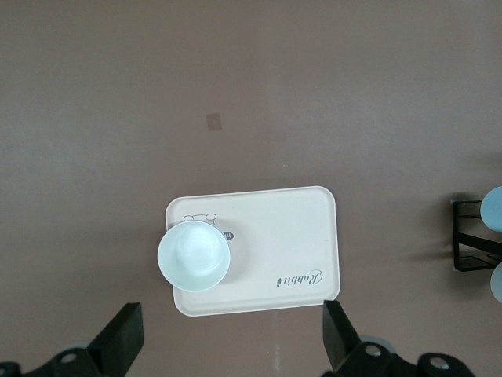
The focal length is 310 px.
how far the tray near [279, 232] from gripper fingers
Use centimetres. Answer in JSON.

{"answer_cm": 39.8}

